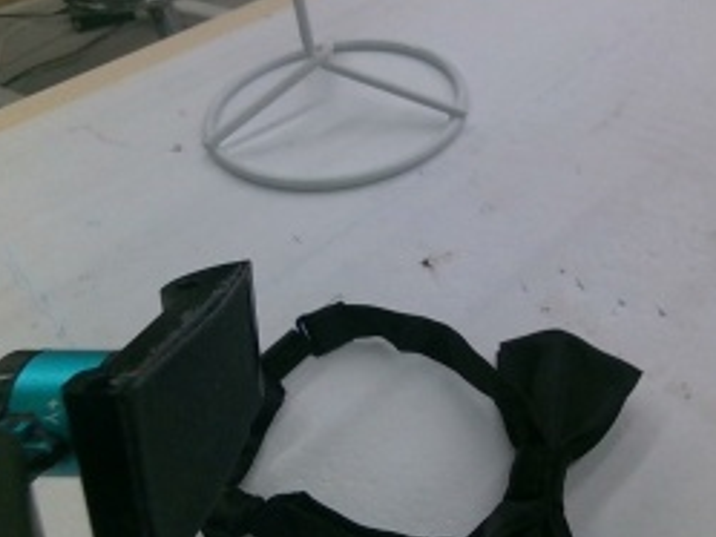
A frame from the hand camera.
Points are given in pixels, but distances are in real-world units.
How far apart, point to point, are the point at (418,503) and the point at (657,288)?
0.118 m
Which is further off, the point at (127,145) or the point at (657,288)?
the point at (127,145)
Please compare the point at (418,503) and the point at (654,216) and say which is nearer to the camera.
the point at (418,503)
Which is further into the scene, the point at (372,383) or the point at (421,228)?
the point at (421,228)
